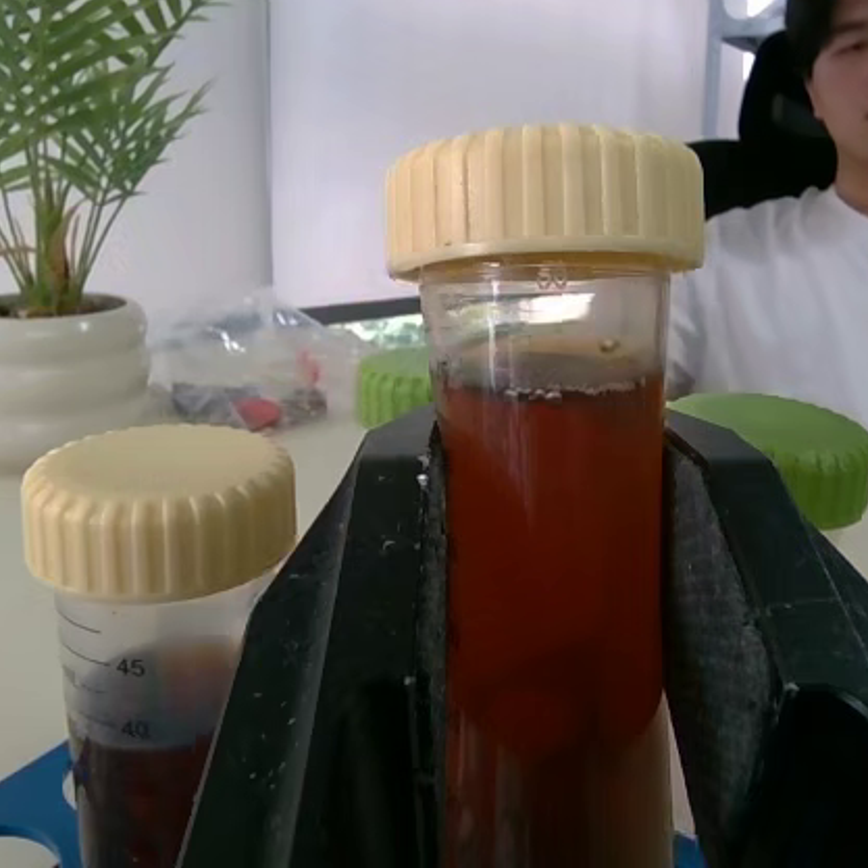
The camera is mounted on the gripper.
Which half of the photo would a careless crop have to discard to lose the cream cap @ column 167, row 513, right or left?
Options: right | left
left

If someone looked at this image through the back of the sheet, on which side of the green cap @ column 817, row 446 would they see the cream cap @ column 167, row 513, right or left?
Options: right | left
right

